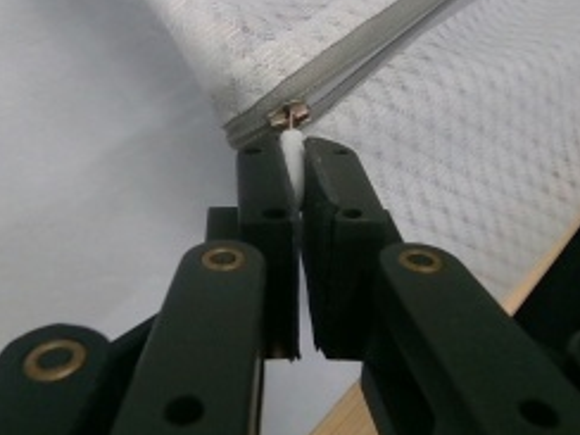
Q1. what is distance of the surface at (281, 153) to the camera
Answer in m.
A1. 0.110 m

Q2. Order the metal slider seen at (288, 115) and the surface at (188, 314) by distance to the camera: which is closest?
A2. The surface at (188, 314)

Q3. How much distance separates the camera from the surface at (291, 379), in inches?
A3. 5.7 in

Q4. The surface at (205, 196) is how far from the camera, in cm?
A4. 15.0 cm

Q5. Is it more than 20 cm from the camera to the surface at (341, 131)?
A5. No

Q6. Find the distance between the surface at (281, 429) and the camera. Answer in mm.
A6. 139 mm

